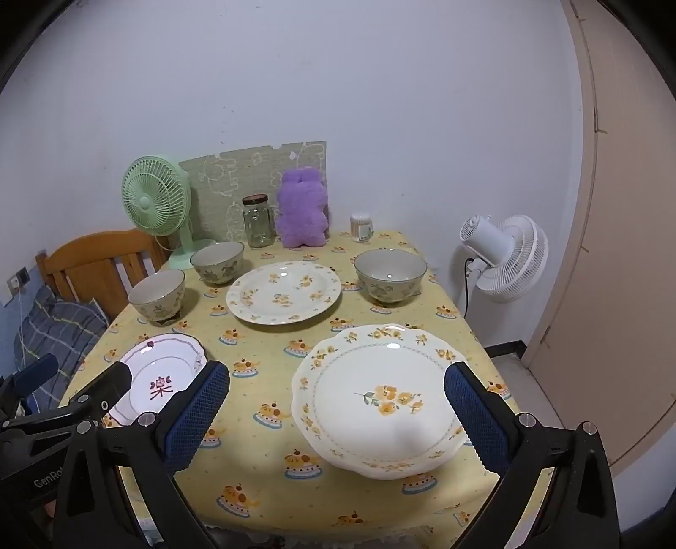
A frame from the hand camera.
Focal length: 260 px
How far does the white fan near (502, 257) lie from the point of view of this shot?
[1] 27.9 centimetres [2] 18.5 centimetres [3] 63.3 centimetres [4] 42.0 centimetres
3
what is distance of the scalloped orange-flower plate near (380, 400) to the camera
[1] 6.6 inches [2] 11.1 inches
2
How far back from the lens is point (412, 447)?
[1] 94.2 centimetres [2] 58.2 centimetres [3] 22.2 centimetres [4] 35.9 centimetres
3
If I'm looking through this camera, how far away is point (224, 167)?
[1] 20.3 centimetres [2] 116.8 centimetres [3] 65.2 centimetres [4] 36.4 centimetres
3
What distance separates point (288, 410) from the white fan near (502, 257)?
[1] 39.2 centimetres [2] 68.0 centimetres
2
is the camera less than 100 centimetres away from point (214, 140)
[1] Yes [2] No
1
